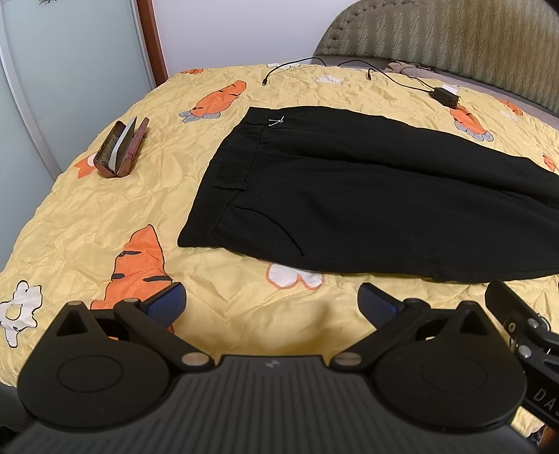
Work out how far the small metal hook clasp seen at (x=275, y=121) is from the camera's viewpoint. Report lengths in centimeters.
Approximately 42.3 centimeters.
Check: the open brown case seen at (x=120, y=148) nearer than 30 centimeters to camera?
No
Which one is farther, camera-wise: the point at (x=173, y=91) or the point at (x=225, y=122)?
The more distant is the point at (x=173, y=91).
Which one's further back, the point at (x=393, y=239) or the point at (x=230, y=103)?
The point at (x=230, y=103) is further.
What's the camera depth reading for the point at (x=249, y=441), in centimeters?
About 3.6 centimeters.
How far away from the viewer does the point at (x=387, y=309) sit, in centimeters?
10.2 centimeters or so.
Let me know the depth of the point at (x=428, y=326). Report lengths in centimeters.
About 8.1 centimeters from the camera.
